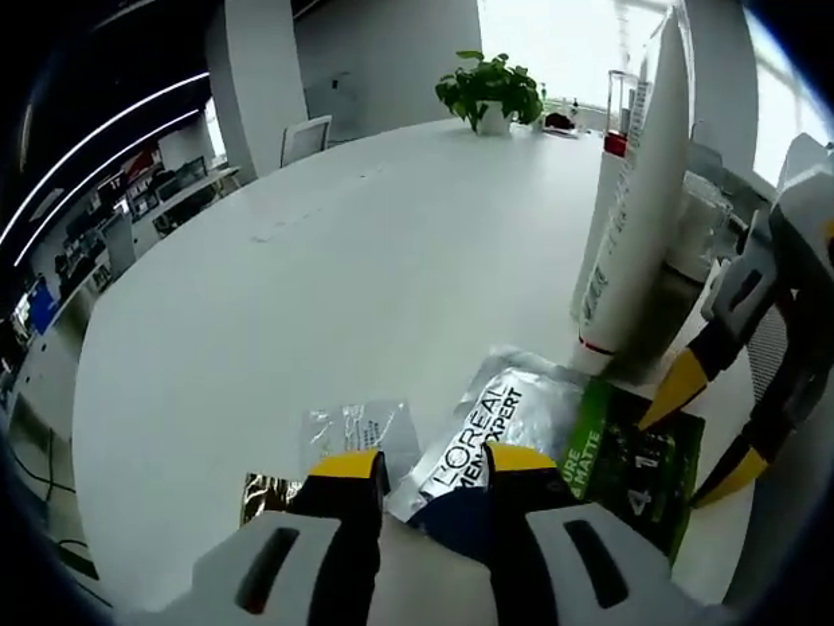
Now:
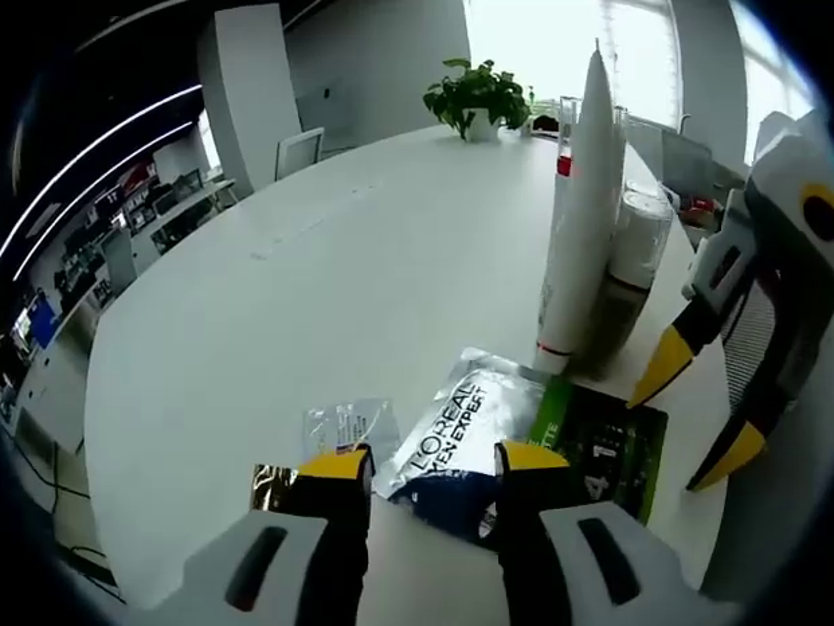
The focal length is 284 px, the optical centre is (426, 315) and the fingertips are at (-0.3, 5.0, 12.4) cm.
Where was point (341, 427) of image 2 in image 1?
[349, 433]
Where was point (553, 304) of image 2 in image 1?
[606, 296]
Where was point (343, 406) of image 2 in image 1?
[351, 407]
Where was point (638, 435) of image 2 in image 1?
[677, 444]
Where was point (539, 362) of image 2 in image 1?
[577, 361]
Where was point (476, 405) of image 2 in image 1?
[509, 409]
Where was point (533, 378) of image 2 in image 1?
[571, 379]
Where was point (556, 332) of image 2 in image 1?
[604, 328]
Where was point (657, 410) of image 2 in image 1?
[695, 416]
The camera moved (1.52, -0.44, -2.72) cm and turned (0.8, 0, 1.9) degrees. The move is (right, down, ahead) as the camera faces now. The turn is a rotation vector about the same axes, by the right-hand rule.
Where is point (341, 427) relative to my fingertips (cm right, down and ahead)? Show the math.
In image 1: (349, 433)
Lens distortion: small
Without the rotation = (349, 433) rotated by (-0.8, 0, -1.9) degrees = (353, 440)
Parallax in y = 440 − 427 = 13 px
Pixels from centre = 440 − 315 = 125 px
Depth = (focal length × move down − pixels from centre × move ahead) / parallax = (284 × (-0.44) − 125 × (-2.72)) / 13 = (-124.96 − (-340)) / 13 = 215.04 / 13 = 16.5 cm
Right of the camera ≈ -5.4 cm
Down from the camera ≈ 7.1 cm
Offset = (right, down, depth) − fingertips = (-5.4, 7.1, 16.5) − (-0.3, 5.0, 12.4) = (-5.1, 2.1, 4.1) cm
Between the fingers? no
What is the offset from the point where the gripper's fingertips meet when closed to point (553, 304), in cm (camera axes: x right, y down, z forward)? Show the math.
In image 1: (606, 296)
Lens distortion: too large to triangulate
Estimated depth ≈ 13.3 cm
Right of the camera ≈ 6.4 cm
Down from the camera ≈ -0.6 cm
Offset = (right, down, depth) − fingertips = (6.4, -0.6, 13.3) − (-0.3, 5.0, 12.4) = (6.7, -5.6, 0.9) cm
Between the fingers? no
